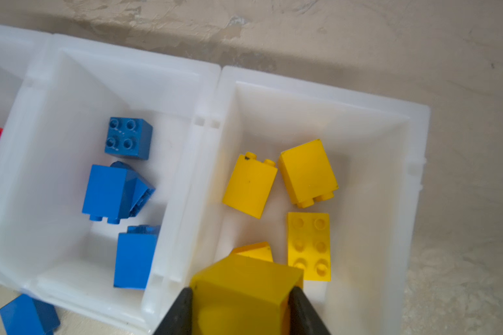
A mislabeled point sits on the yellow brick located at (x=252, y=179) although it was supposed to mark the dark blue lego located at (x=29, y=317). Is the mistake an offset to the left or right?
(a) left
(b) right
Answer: (b) right
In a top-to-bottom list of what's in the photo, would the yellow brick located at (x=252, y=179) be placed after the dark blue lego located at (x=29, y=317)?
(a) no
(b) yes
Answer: (a) no
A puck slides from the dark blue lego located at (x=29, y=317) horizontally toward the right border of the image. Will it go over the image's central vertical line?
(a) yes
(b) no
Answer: (a) yes
